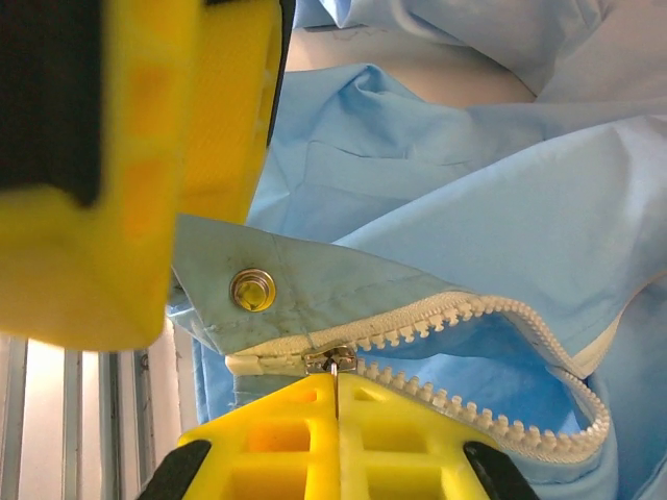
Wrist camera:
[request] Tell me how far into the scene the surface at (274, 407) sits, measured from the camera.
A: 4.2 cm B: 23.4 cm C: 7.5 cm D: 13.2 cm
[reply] C
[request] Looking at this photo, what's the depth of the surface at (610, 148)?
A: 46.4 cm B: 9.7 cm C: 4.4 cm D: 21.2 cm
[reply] D
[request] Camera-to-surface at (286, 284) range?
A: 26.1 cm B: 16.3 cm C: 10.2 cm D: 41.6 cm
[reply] C
